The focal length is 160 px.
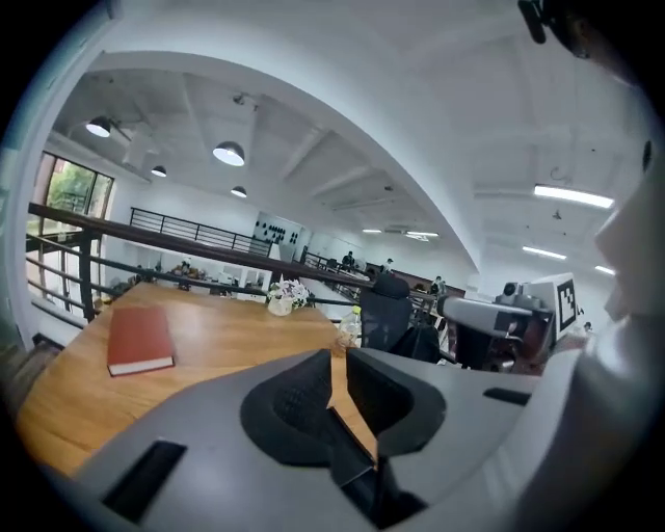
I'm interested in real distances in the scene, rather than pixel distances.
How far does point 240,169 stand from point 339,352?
6304 mm

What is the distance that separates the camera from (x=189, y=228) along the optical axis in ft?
13.992

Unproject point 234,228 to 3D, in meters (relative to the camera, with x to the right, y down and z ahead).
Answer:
(-3.770, -1.507, 5.269)

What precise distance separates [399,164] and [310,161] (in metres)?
3.490

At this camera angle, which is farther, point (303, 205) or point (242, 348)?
point (303, 205)

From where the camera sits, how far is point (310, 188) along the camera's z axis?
18.632 ft

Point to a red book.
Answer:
[140,340]

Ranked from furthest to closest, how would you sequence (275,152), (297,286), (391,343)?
1. (275,152)
2. (391,343)
3. (297,286)

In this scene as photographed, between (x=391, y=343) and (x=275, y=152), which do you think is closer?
(x=391, y=343)

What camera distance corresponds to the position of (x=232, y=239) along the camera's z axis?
17.404 ft

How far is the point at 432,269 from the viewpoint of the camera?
506.6cm

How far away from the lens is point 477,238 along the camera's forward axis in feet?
10.558

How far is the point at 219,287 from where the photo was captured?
0.825 meters

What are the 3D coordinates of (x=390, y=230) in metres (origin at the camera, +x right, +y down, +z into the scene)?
(2.168, -1.458, 5.783)

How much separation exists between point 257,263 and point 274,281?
0.594ft

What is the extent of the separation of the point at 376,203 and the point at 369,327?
14.933 ft

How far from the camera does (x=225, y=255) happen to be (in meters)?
0.802

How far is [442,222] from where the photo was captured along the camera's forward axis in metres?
2.158
